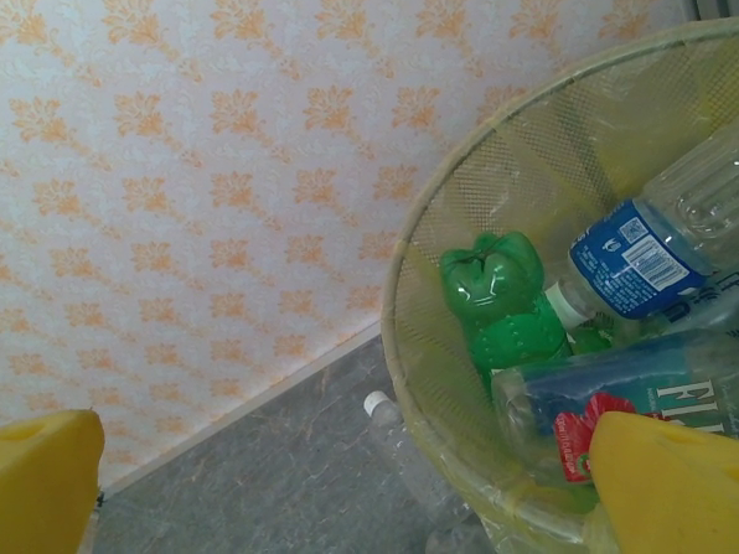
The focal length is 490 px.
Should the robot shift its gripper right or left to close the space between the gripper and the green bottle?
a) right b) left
a
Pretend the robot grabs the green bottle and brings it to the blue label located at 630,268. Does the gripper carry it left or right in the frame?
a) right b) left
a
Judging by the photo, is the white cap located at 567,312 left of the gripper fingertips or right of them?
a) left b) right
b
